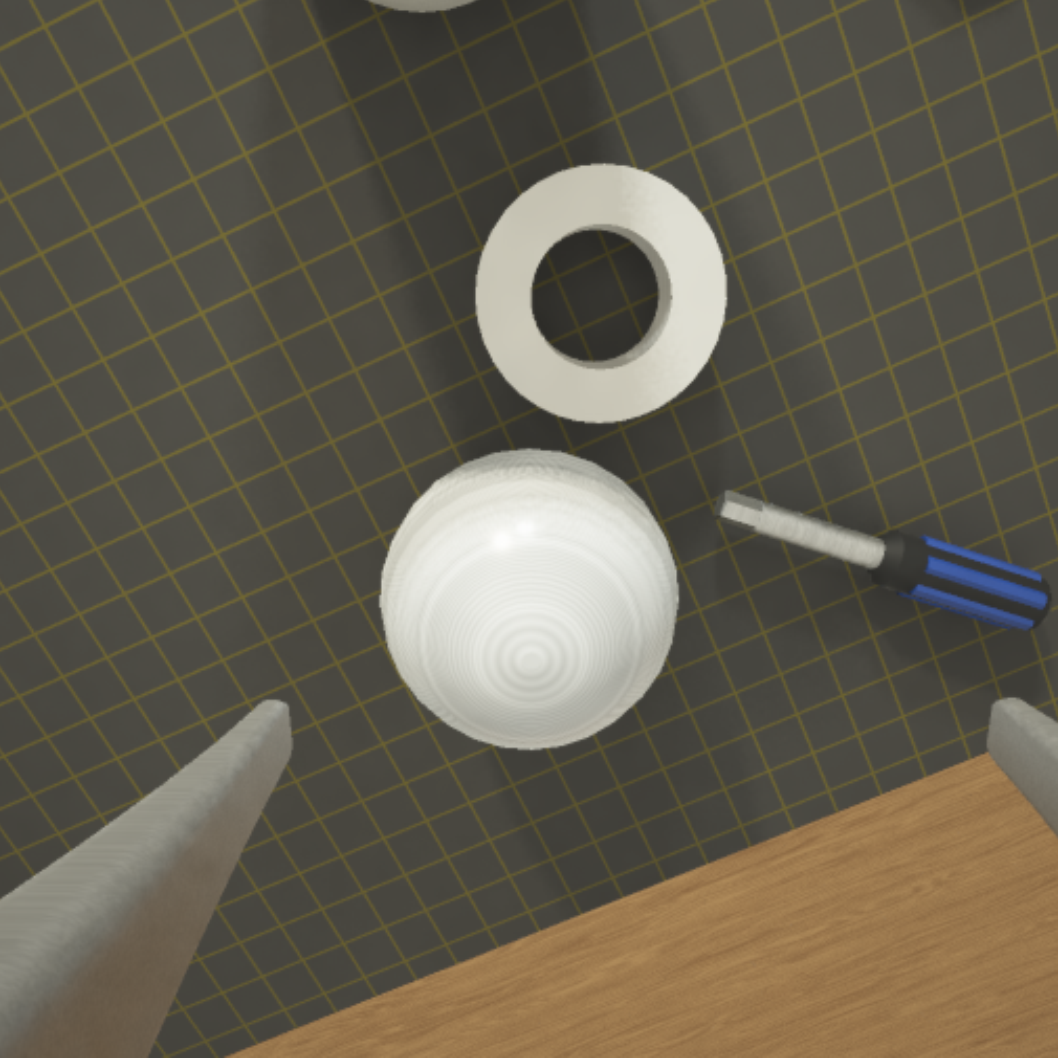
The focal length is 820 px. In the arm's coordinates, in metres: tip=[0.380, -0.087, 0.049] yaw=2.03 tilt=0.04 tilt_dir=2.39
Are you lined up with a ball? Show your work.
Ball: pixel (529, 598)
Where the gripper would land: (596, 558)
Gap right in the image ≈ -0.013 m
Gap up in the image ≈ -0.006 m
Image right, in the arm's axes = (cos(yaw), sin(yaw)) = (cos(2.03), sin(2.03)) = (-0.443, 0.896)
Image up, in the arm's axes = (-sin(yaw), cos(yaw)) = (-0.896, -0.443)
Move = gap right × image right + gap up × image up = -0.013 × (-0.443, 0.896) + (-0.006) × (-0.896, -0.443) = (0.011, -0.009) m
Target = tip + move = (0.380, -0.087) + (0.011, -0.009) = (0.391, -0.096) m
Distance to move = √(0.011² + (-0.009)²) = 0.014 m
Lined up (within 0.02 m)? 0.014 < 0.02, so yes
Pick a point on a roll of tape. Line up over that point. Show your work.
Roll of tape: pixel (671, 260)
Where the gripper would land: (596, 558)
Gap right in the image ≈ 0.020 m
Gap up in the image ≈ 0.056 m
Image right, in the arm's axes = (cos(yaw), sin(yaw)) = (cos(2.03), sin(2.03)) = (-0.443, 0.896)
Image up, in the arm's axes = (-sin(yaw), cos(yaw)) = (-0.896, -0.443)
Move = gap right × image right + gap up × image up = 0.020 × (-0.443, 0.896) + 0.056 × (-0.896, -0.443) = (-0.059, -0.007) m
Target = tip + move = (0.380, -0.087) + (-0.059, -0.007) = (0.321, -0.094) m
Distance to move = √((-0.059)² + (-0.007)²) = 0.059 m
Lined up to begin with (within 0.02 m)? 0.059 ≥ 0.02, so no
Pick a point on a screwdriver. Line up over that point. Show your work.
Screwdriver: pixel (908, 564)
Where the gripper would land: (596, 558)
Gap right in the image ≈ 0.083 m
Gap up in the image ≈ -0.018 m
Image right, in the arm's axes = (cos(yaw), sin(yaw)) = (cos(2.03), sin(2.03)) = (-0.443, 0.896)
Image up, in the arm's axes = (-sin(yaw), cos(yaw)) = (-0.896, -0.443)
Move = gap right × image right + gap up × image up = 0.083 × (-0.443, 0.896) + (-0.018) × (-0.896, -0.443) = (-0.021, 0.082) m
Target = tip + move = (0.380, -0.087) + (-0.021, 0.082) = (0.359, -0.005) m
Distance to move = √((-0.021)² + 0.082²) = 0.085 m
Lined up to begin with (within 0.02 m)? 0.085 ≥ 0.02, so no
